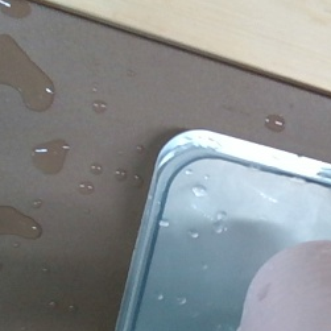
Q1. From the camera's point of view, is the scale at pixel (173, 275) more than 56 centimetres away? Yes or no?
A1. no

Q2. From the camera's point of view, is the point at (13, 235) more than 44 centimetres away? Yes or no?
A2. no

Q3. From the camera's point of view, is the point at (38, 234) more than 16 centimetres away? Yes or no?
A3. yes

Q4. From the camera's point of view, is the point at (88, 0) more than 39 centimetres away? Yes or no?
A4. no

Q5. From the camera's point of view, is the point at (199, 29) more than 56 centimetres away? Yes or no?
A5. no

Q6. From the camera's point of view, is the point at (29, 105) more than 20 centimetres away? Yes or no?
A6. yes

